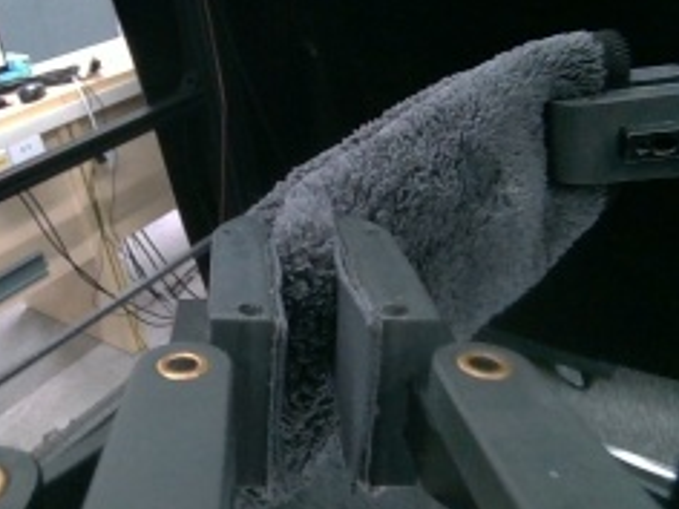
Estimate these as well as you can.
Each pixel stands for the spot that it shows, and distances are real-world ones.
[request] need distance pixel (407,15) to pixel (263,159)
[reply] About 0.44 m
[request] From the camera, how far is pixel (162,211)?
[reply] About 1.64 m
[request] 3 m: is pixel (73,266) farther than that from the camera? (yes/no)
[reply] No
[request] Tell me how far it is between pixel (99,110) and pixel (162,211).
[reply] About 0.33 m
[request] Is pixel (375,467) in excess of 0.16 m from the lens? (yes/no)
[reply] No
